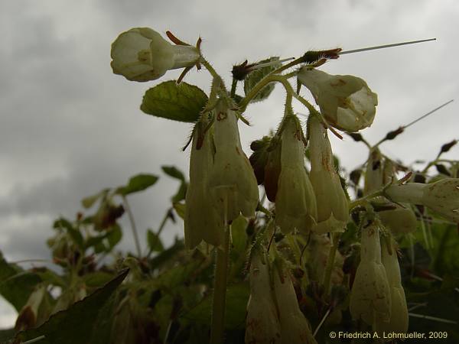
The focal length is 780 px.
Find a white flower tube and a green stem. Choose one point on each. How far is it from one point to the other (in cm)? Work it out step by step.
White flower tube: pixel (200, 198), depth: about 9.5 cm
Green stem: pixel (132, 225), depth: about 19.8 cm
Offset in the image plane: about 2.3 cm
Depth offset = 19.8 - 9.5 = 10.3 cm
Straight-line distance = sqrt(offset in the image plane^2 + depth offset^2) = sqrt(2.3^2 + 10.3^2) = 10.6 cm
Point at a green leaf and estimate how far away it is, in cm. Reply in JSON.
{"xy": [174, 102], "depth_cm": 11.0}
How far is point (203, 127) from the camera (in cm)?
9.9
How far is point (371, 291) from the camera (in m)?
0.100
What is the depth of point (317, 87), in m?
0.096
